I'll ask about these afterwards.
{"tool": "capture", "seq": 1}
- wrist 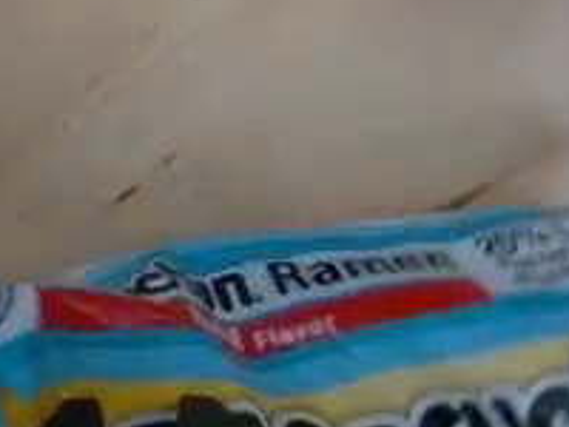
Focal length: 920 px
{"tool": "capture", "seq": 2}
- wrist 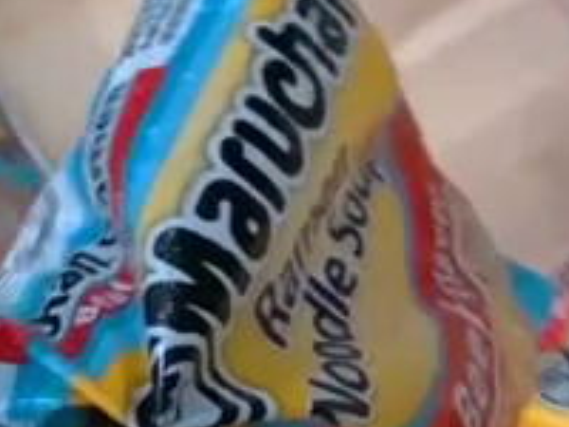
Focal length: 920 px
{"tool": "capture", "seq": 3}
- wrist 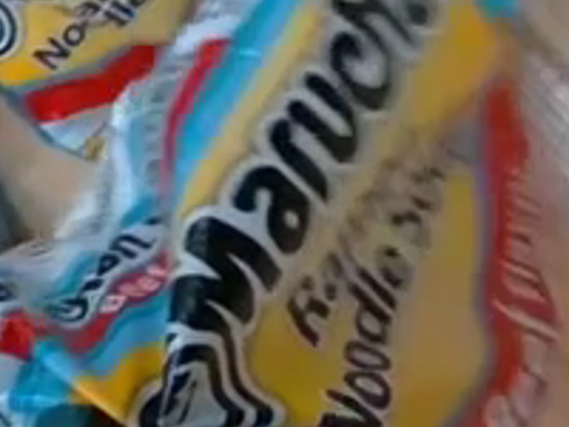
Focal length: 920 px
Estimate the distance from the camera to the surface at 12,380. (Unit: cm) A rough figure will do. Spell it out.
Ten centimetres
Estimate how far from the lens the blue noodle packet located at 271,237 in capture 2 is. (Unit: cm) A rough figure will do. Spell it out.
Eleven centimetres
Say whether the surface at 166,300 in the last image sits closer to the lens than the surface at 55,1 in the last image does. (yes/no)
Yes
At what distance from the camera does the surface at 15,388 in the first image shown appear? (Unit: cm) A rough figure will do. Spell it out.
Ten centimetres
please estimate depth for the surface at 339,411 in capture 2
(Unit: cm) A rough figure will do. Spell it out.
Twelve centimetres
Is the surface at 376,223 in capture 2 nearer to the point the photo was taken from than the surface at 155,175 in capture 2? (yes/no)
No
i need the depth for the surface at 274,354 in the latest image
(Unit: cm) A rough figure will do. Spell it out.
Eleven centimetres
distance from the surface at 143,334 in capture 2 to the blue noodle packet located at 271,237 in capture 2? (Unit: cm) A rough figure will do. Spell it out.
Two centimetres
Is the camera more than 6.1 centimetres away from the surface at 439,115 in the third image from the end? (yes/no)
Yes
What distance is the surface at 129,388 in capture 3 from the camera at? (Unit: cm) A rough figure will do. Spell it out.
Ten centimetres
